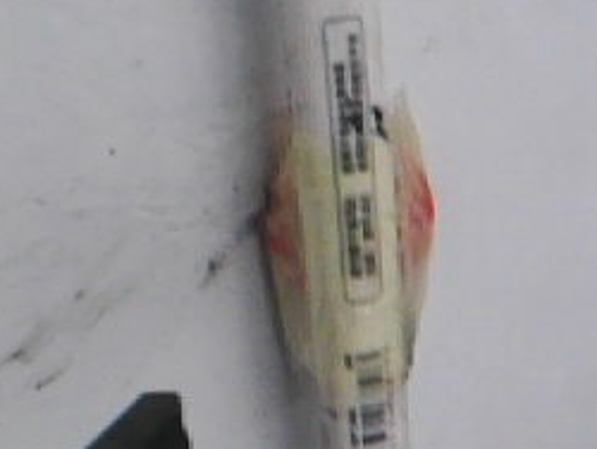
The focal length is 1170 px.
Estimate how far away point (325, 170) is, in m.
0.180
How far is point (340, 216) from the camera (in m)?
0.182
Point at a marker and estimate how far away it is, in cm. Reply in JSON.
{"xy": [352, 206], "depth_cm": 18.2}
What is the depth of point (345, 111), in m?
0.177
